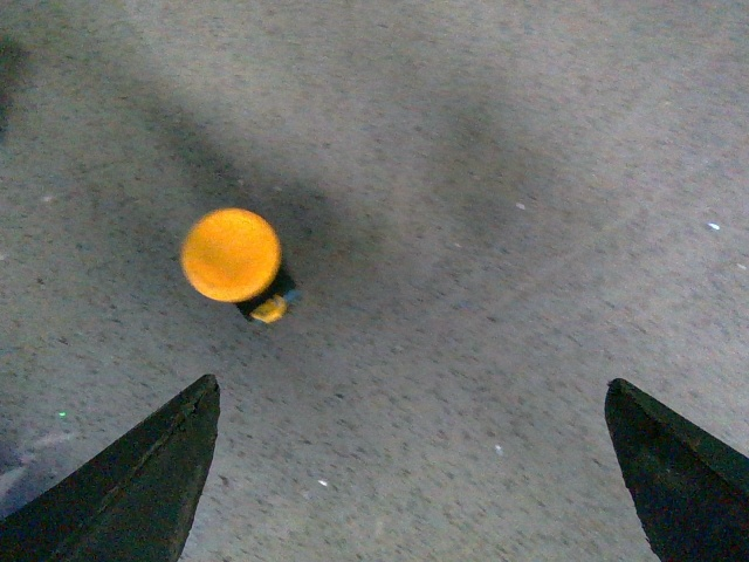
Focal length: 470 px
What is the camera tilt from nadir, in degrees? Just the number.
14

